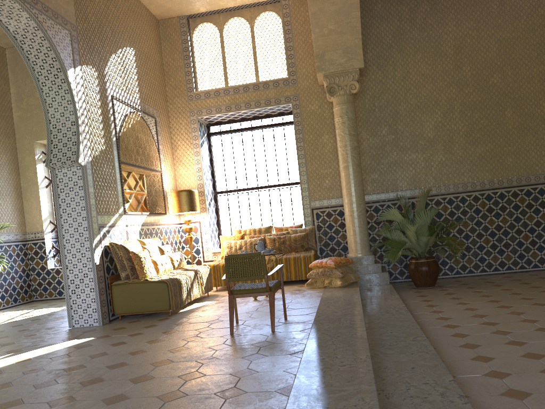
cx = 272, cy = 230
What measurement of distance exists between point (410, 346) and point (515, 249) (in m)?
8.02

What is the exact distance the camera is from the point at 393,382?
16.1 feet

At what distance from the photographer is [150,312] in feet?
30.9

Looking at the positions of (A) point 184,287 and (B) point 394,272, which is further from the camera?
(B) point 394,272

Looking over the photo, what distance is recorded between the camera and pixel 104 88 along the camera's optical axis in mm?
10212

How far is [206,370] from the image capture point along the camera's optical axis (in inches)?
214

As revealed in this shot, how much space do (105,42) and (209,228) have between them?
569 centimetres

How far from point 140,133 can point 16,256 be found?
19.7 feet

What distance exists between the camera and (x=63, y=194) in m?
9.14

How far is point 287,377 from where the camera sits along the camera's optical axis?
4861mm

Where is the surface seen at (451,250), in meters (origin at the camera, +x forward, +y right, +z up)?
(10.83, 4.11, -0.44)

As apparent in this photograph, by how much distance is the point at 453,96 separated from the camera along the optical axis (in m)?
12.7

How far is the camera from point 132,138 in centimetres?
1132

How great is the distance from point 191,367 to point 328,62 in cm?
914

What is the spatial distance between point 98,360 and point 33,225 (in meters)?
9.97

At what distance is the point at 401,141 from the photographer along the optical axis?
1296 centimetres

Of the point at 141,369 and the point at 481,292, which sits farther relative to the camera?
the point at 481,292

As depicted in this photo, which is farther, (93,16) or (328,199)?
(328,199)

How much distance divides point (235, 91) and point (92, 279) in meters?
7.15

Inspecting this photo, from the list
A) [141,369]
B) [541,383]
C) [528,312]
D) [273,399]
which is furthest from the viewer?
[528,312]

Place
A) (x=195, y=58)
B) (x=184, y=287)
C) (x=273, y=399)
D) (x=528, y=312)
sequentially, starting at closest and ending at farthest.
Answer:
(x=273, y=399) < (x=528, y=312) < (x=184, y=287) < (x=195, y=58)

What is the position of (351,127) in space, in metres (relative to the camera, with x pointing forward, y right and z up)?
(12.28, 2.06, 2.69)

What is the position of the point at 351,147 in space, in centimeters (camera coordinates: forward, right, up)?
(1227, 204, 217)
